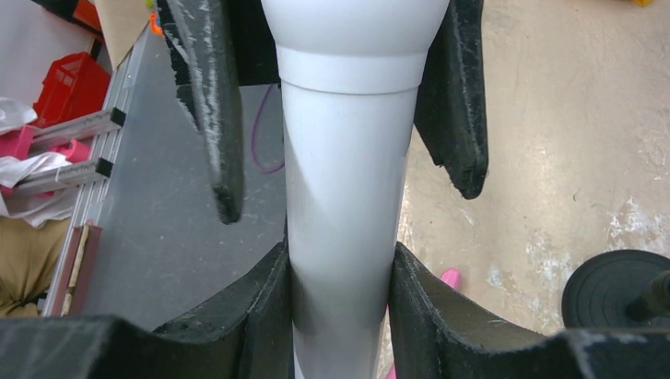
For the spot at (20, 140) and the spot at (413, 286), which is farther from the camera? The spot at (20, 140).
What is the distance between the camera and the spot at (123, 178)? 721 mm.
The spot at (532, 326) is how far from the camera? 363 mm.
